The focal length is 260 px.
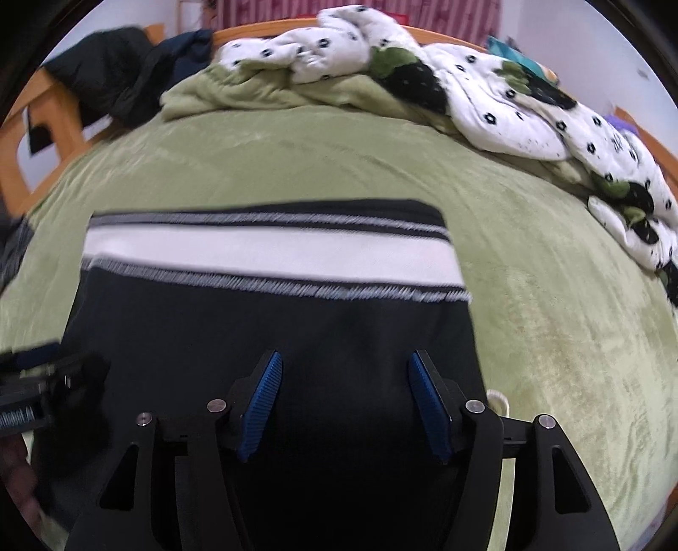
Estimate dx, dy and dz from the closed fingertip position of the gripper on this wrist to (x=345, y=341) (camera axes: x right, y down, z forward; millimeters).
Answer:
(0, -12, -12)

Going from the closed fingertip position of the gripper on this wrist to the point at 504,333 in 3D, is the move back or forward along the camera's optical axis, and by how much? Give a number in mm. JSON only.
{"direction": "forward", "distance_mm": 58}

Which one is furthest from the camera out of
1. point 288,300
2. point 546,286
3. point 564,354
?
point 546,286

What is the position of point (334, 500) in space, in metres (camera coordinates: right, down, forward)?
(-0.004, 0.087, 0.082)

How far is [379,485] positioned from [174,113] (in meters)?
0.825

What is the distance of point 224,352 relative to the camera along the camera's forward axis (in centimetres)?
11.6

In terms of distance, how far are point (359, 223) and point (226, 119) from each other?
526mm

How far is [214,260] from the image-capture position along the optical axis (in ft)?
0.455

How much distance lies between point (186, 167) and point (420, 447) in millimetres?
430

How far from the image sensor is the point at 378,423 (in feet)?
0.323

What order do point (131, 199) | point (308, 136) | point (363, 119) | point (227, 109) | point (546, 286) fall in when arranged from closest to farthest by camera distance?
point (546, 286)
point (131, 199)
point (308, 136)
point (363, 119)
point (227, 109)

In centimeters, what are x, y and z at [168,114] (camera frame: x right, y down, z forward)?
(-48.0, -47.6, 47.4)

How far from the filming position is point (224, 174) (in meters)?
0.297

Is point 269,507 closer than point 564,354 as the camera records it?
Yes

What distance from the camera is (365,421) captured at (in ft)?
0.325

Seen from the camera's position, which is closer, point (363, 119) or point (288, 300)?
point (288, 300)

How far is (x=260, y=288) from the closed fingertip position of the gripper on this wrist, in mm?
58

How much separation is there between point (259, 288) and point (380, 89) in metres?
0.531

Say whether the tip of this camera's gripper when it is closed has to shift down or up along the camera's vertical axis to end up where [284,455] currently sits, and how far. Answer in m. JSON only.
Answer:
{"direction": "down", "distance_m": 0.033}

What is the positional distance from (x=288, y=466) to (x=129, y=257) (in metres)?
0.170

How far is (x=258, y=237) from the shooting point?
0.462ft

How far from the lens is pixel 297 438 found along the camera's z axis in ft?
0.314

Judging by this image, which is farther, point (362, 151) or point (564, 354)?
point (362, 151)

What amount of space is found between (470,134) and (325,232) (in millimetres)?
457

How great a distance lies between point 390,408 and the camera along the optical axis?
101mm

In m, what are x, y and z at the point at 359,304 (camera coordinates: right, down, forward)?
(0.007, 0.008, 0.125)

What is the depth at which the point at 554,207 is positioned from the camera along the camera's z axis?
1.109 ft
